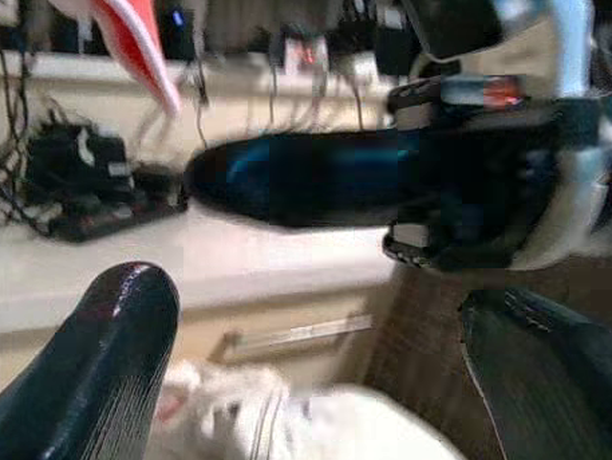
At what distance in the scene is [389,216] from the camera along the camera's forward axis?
178 mm

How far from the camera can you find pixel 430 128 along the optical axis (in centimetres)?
17.8

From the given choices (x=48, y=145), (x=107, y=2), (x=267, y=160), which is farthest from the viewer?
(x=48, y=145)

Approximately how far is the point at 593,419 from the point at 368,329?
0.63m

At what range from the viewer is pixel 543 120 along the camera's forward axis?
16.3 cm

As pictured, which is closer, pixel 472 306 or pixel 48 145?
pixel 472 306

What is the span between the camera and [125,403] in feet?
0.23

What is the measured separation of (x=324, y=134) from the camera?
0.552ft

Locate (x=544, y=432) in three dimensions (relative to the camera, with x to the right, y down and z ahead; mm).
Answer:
(33, 28, 76)

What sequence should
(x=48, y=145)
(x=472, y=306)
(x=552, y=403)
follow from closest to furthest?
(x=552, y=403) < (x=472, y=306) < (x=48, y=145)

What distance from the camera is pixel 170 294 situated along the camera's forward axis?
0.10m

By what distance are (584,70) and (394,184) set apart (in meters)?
0.08

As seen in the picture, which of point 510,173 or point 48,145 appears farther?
point 48,145

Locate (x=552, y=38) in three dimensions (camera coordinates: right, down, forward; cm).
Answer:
(7.7, -6.0, 17.5)

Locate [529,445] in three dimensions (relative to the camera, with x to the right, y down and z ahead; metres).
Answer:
(0.033, 0.032, 0.080)

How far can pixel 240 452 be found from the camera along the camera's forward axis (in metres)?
0.38

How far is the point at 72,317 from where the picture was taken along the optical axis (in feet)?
0.25

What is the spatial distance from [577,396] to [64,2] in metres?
0.43

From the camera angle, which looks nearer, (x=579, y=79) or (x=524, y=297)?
(x=524, y=297)

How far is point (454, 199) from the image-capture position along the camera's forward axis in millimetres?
178

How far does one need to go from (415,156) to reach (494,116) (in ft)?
0.09

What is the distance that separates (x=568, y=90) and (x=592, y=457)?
0.14m

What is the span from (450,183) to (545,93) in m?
0.04
